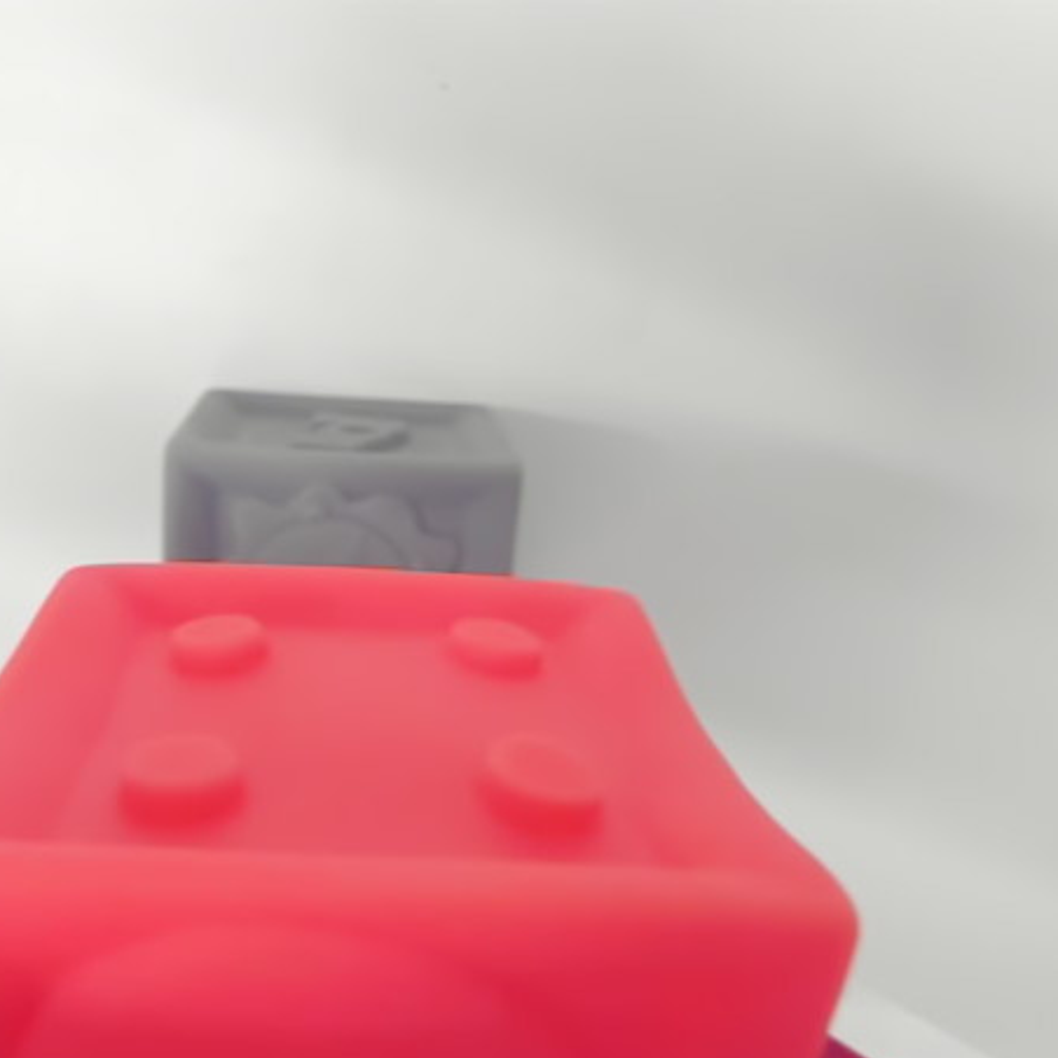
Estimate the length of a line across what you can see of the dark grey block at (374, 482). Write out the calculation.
True size ≈ 5.4 cm
Opposite edges: (166, 472), (519, 489)
Size in the image = √((519 − 166)² + (489 − 472)²) = 353 px
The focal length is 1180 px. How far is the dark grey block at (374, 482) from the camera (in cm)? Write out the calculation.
Depth = focal length × true size / size in the image = 1180 × 5.4 / 353 = 18.1 cm
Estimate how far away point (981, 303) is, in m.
0.222
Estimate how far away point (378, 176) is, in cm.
21.7
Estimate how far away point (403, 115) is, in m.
0.214
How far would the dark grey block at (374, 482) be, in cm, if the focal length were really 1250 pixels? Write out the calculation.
Depth = focal length × true size / size in the image = 1250 × 5.4 / 353 = 19.1 cm
